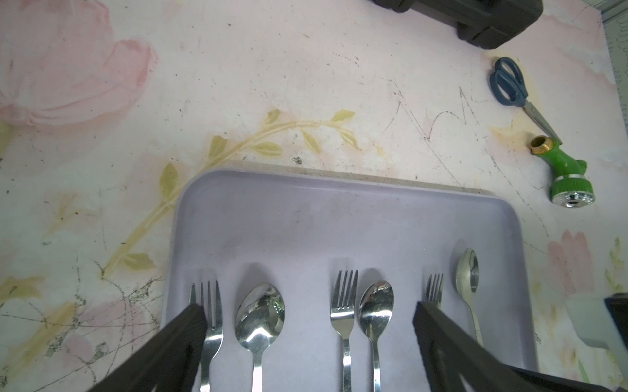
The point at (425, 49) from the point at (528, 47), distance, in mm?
230 mm
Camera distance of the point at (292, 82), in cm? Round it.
22 cm
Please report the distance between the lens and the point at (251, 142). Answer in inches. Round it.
8 in
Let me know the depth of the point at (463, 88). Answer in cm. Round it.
30 cm
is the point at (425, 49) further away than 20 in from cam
No
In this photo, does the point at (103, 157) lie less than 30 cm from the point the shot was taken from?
Yes
